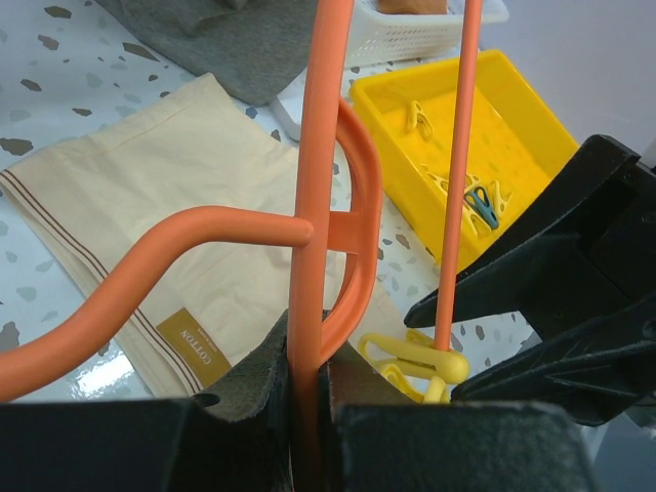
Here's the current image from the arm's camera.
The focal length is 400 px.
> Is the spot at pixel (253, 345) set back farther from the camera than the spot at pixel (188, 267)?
Nope
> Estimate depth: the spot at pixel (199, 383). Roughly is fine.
The spot at pixel (199, 383) sits about 8 centimetres away.
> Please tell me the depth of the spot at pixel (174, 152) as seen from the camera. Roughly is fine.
I'd estimate 33 centimetres.
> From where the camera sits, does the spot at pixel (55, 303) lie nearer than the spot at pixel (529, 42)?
Yep
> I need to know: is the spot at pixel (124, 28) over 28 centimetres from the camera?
Yep
